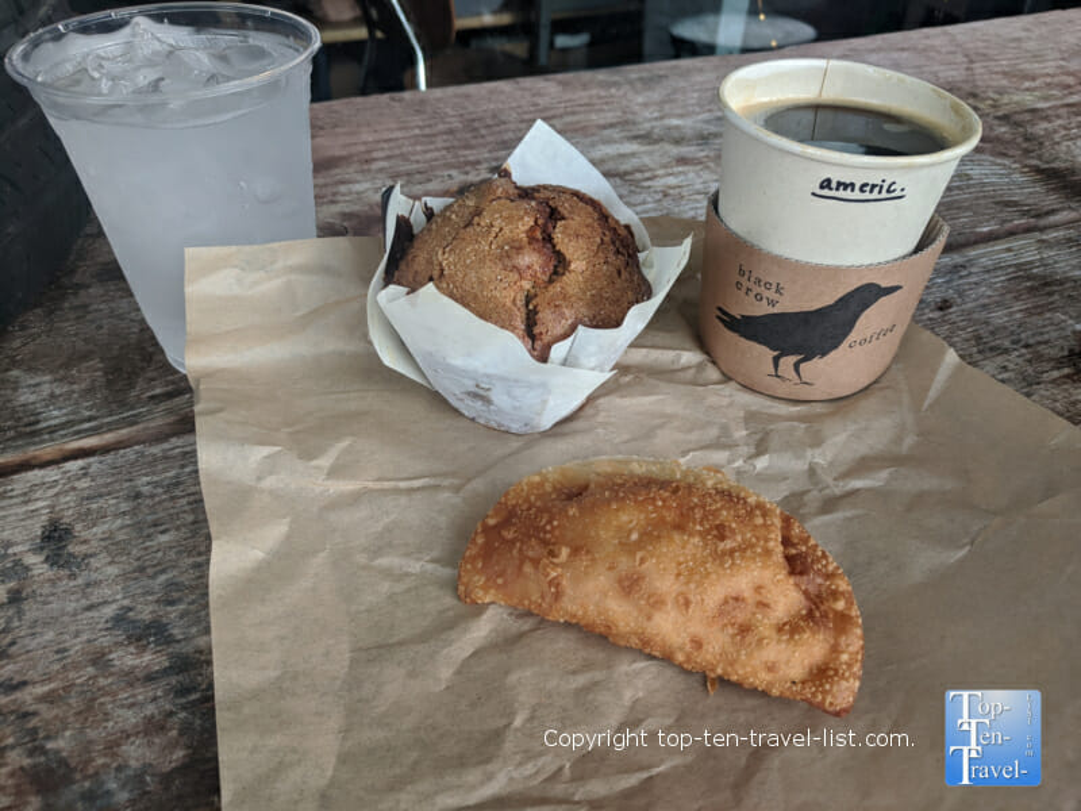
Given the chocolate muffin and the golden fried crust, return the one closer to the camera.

golden fried crust

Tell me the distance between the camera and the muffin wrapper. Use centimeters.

32.7

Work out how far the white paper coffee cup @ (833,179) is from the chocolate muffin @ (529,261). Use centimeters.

10.4

